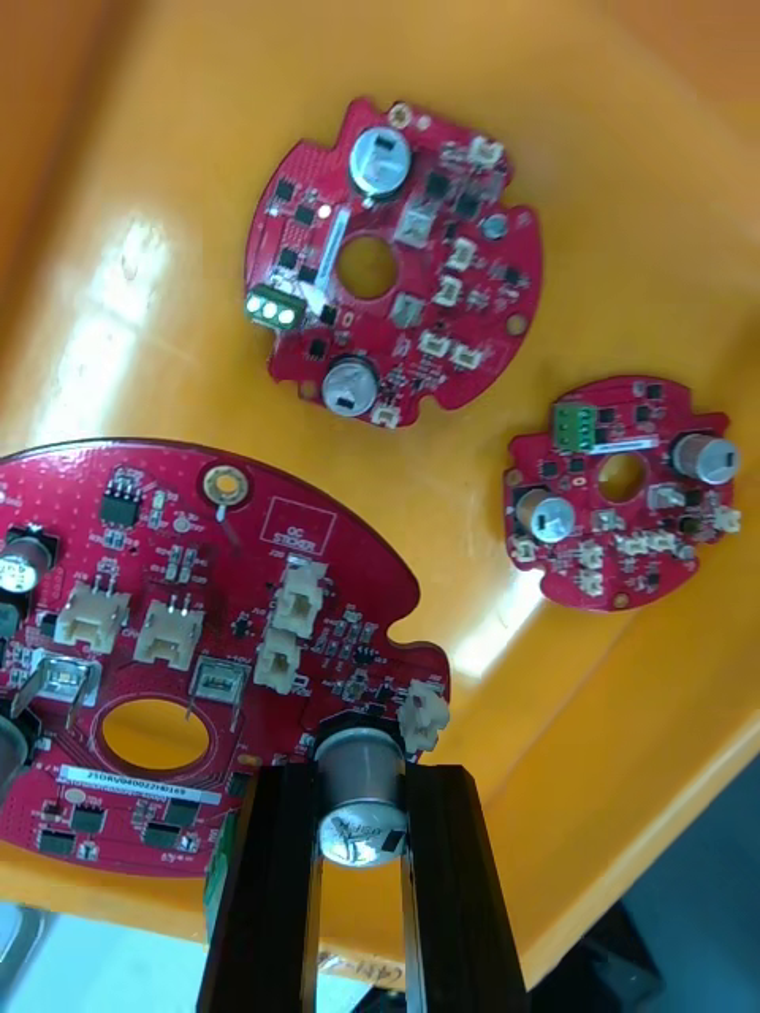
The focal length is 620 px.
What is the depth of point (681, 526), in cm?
23.7
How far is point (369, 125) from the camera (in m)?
0.177
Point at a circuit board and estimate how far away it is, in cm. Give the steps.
Pixel: (467, 279)
Endpoints: (333, 411), (452, 124)
Apparent size = sqrt((452 - 333)**2 + (411 - 124)**2) = 311 px
Actual size ~ 8.9 cm
Depth = focal length * actual size / apparent size = 620 * 8.9 / 311 = 17.7 cm
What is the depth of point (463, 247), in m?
0.184
